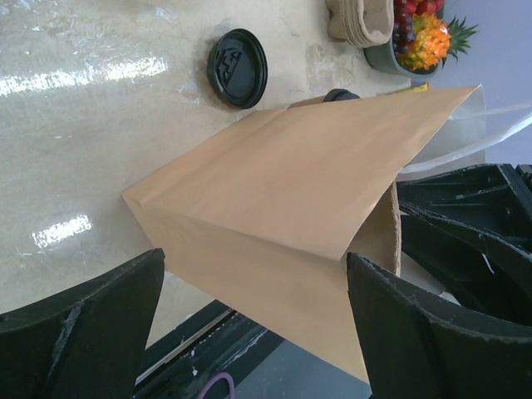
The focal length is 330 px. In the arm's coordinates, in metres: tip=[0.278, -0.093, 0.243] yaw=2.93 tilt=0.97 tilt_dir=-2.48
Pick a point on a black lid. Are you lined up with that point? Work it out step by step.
Black lid: at (237, 66)
Going straight down, the gripper lands at: (95, 199)
Error right in the picture ≈ 0.169 m
Error up in the picture ≈ 0.151 m
Picture right, in the arm's axes = (cos(yaw), sin(yaw)) = (cos(2.93), sin(2.93)) = (-0.978, 0.210)
Picture up, in the arm's axes = (-sin(yaw), cos(yaw)) = (-0.210, -0.978)
Move = error right · picture right + error up · picture up = 0.169 · (-0.978, 0.210) + 0.151 · (-0.210, -0.978) = (-0.197, -0.112) m
Goal = tip + move = (0.278, -0.093) + (-0.197, -0.112) = (0.081, -0.205) m
Distance to move = √((-0.197)² + (-0.112)²) = 0.227 m
Lined up (within 0.02 m)? 0.227 ≥ 0.02, so no
